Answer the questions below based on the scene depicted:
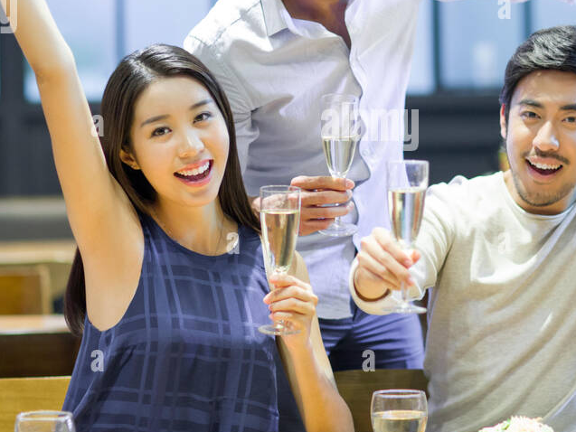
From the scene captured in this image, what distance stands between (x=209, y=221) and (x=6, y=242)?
14.3ft

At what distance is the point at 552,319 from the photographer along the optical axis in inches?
87.9

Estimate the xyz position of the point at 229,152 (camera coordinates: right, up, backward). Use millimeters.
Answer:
(-103, 113, -2181)

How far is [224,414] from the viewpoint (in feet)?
6.77

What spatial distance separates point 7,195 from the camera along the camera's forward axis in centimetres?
847

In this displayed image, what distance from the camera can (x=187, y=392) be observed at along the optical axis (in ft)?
6.73

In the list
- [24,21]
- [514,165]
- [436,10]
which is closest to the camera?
[24,21]

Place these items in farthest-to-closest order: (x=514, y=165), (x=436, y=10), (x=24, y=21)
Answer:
(x=436, y=10) → (x=514, y=165) → (x=24, y=21)

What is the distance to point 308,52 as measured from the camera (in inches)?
103

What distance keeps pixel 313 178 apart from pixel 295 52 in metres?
0.51

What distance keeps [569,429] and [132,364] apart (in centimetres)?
79

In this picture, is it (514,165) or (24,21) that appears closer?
(24,21)

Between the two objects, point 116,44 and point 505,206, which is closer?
point 505,206

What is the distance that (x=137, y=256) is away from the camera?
2.08 meters

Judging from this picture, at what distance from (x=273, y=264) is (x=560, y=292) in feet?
2.20

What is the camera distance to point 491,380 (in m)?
2.24

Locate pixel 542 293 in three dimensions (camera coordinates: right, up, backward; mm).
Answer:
(470, -143, -2254)

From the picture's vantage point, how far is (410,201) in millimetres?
1823

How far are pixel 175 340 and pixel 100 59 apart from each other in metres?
6.63

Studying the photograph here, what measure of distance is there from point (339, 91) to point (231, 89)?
23cm

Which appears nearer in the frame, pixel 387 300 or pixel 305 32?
pixel 387 300

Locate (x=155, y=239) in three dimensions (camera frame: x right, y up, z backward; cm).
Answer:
(-22, -4, -211)

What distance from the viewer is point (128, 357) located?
80.3 inches
